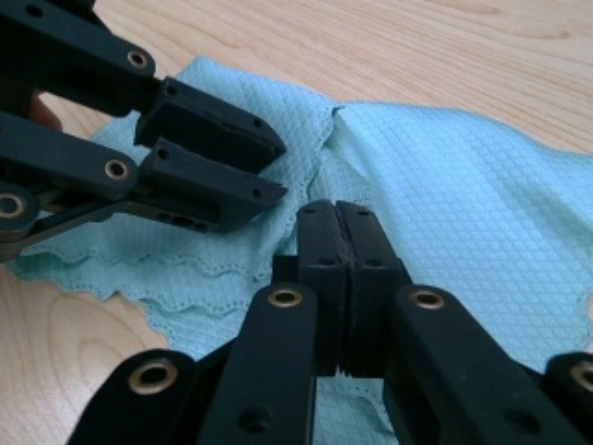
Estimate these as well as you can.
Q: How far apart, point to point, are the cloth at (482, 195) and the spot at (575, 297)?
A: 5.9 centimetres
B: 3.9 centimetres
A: B: 3.9 centimetres
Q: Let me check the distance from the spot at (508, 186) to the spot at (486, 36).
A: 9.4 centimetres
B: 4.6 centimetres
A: A: 9.4 centimetres
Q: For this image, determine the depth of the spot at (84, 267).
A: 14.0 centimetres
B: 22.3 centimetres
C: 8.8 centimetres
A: A: 14.0 centimetres
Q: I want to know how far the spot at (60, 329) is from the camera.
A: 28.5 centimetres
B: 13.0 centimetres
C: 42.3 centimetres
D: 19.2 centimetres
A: B: 13.0 centimetres
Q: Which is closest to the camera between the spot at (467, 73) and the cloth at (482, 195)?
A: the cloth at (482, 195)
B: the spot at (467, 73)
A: A: the cloth at (482, 195)
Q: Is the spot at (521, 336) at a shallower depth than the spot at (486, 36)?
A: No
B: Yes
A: B: Yes
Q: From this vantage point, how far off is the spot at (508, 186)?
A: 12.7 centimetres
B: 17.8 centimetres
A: A: 12.7 centimetres
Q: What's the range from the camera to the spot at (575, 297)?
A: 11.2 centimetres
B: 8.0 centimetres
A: A: 11.2 centimetres
